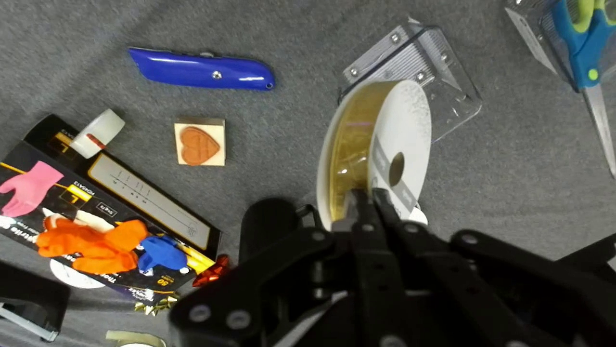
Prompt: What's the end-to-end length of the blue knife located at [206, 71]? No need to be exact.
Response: It's about 136 mm long.

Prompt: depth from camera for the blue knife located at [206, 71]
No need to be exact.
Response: About 357 mm.

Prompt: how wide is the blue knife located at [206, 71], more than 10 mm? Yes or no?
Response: Yes.

